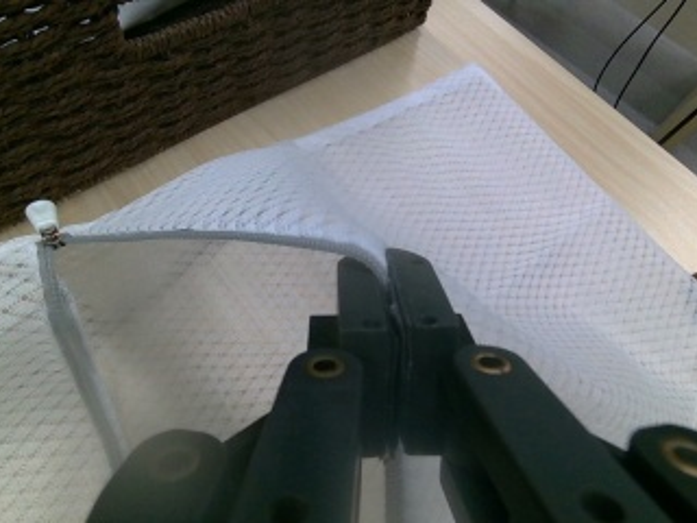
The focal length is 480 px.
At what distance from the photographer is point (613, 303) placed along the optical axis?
27.3cm

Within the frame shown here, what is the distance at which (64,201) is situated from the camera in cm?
24.3

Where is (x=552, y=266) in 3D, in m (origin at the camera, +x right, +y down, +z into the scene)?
(0.118, 0.003, 0.277)

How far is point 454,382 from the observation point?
0.235ft

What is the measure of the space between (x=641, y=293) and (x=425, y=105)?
0.580ft

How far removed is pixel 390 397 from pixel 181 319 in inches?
6.52

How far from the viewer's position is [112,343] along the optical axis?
212mm

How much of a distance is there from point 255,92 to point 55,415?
0.200 m

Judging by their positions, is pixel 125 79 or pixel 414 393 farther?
pixel 125 79

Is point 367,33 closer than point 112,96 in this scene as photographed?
No

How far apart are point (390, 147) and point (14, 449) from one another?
246mm

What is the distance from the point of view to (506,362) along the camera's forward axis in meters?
0.071

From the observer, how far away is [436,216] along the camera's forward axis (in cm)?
27.9

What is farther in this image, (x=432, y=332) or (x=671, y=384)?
(x=671, y=384)

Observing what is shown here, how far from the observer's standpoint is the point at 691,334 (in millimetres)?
272

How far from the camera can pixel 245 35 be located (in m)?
0.246

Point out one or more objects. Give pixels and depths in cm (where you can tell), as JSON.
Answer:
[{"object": "mesh bag", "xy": [552, 229]}, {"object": "basket wall", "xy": [149, 75], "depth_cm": 22.2}]

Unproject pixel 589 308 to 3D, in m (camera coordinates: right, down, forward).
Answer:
(0.136, 0.027, 0.270)
